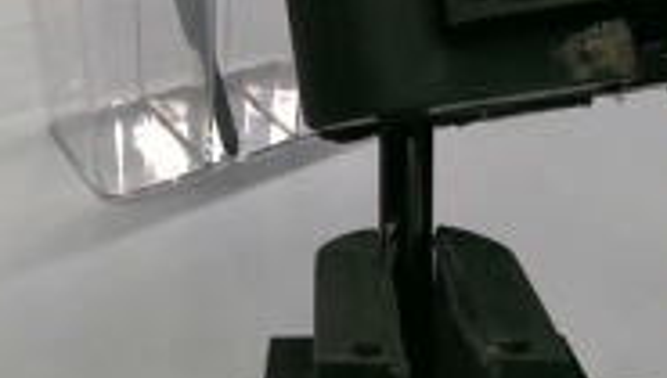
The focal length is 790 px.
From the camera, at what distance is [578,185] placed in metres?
0.336

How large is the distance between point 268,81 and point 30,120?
0.103 meters

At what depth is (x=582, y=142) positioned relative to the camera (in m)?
0.363

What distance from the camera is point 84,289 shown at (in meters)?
0.255

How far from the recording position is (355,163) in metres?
0.327

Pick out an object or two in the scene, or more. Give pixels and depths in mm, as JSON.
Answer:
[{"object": "organizer", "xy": [182, 55], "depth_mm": 270}]

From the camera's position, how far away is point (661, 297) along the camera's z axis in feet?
0.945

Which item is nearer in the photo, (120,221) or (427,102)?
(427,102)

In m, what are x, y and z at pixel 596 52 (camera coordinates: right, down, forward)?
(0.030, -0.015, 0.091)

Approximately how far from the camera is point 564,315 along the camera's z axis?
0.901 ft

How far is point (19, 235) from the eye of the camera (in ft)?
0.885

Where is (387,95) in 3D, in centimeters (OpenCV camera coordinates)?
(0.6, -1.1, 9.2)

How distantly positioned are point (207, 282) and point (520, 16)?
202 mm

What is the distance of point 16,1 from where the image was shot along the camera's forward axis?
1.293 ft

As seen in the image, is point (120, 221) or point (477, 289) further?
point (120, 221)

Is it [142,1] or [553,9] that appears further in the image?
[142,1]

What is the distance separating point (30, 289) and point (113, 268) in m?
0.027
